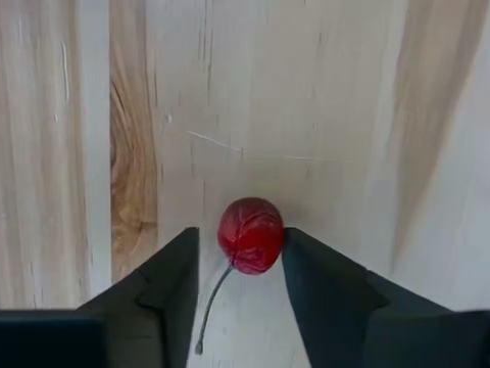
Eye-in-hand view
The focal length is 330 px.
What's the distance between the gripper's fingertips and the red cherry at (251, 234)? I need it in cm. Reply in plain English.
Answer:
From the end effector fingertips to the red cherry at (251, 234) it is 1.0 cm.
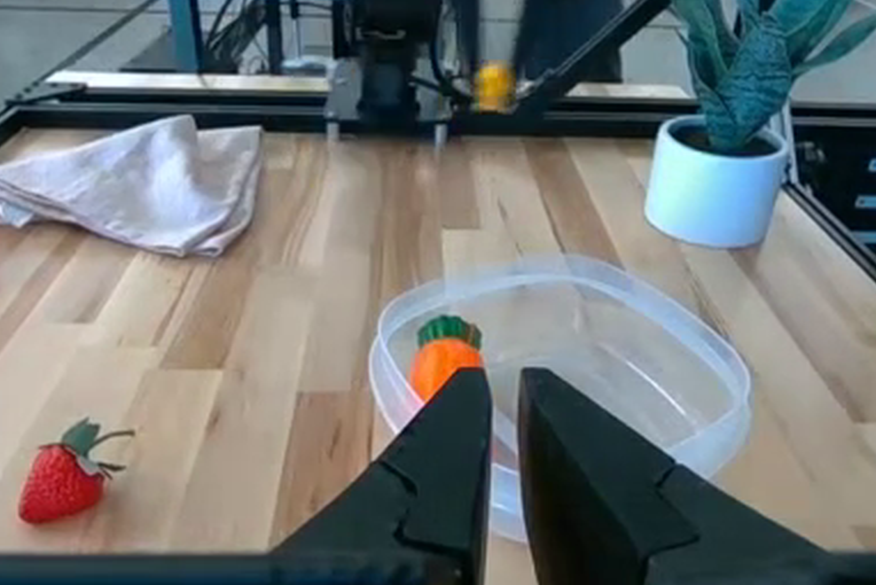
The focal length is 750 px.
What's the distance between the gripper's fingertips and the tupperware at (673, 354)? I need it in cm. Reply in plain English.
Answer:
From the end effector fingertips to the tupperware at (673, 354) it is 35.3 cm.
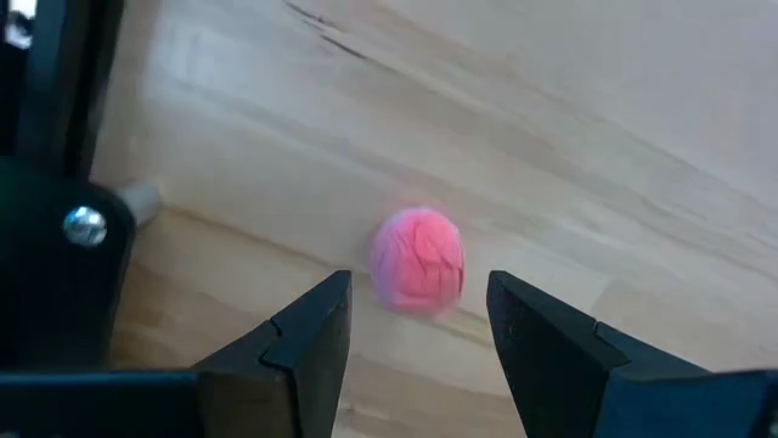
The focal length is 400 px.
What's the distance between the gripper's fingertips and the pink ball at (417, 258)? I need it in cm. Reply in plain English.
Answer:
From the end effector fingertips to the pink ball at (417, 258) it is 1.0 cm.
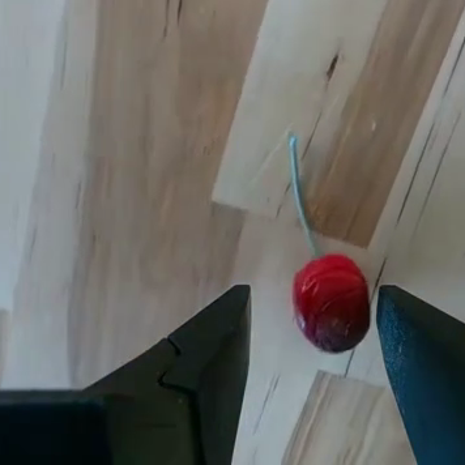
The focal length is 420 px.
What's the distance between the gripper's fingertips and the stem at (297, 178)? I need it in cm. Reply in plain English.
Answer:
From the end effector fingertips to the stem at (297, 178) it is 3.4 cm.
